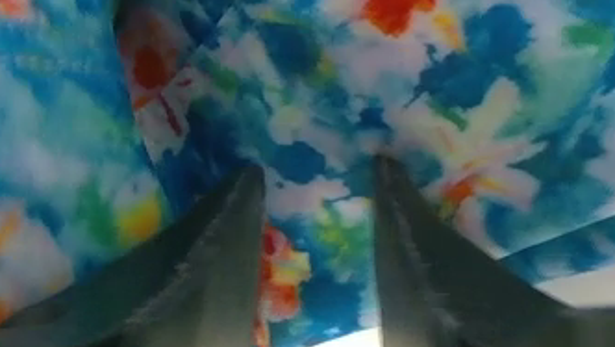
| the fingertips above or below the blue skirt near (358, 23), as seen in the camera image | below |
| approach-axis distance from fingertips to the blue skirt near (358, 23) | 2.0 cm |
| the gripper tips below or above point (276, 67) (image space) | below |
